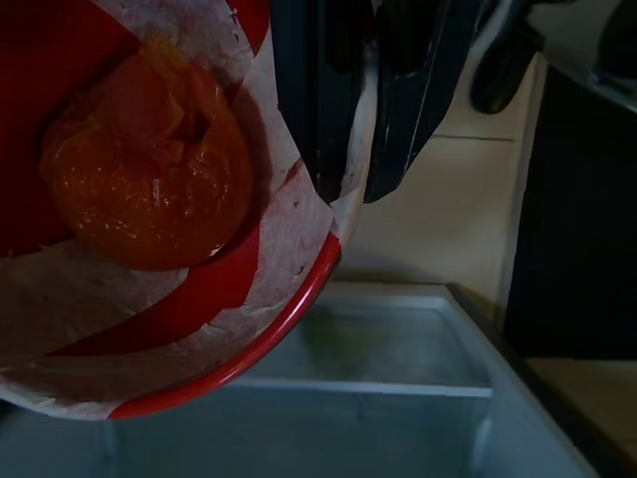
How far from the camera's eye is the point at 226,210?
0.520ft

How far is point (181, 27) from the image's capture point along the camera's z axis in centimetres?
17.8

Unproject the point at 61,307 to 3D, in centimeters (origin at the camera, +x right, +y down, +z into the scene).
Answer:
(-11.1, 2.5, 16.8)

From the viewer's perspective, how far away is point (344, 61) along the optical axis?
6.6cm

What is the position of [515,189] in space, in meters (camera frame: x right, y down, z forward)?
(0.326, -0.097, 0.653)

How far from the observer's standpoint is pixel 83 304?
174 millimetres

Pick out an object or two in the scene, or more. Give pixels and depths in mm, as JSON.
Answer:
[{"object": "orange fruit", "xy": [143, 179], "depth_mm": 151}, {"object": "red-and-white bowl", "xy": [198, 329], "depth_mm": 166}]

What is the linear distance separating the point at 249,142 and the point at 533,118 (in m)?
0.603

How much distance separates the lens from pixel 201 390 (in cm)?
12.0

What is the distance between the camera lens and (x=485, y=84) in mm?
583

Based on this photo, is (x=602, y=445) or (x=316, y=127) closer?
(x=316, y=127)

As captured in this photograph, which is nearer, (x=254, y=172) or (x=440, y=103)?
(x=440, y=103)

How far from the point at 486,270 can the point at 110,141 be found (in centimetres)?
65.8

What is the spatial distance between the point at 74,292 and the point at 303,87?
160 mm

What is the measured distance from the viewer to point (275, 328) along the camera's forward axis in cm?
11.2

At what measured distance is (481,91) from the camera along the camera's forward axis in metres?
0.579

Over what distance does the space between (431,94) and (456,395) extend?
45.4 cm

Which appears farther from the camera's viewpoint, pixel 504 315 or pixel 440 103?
pixel 504 315
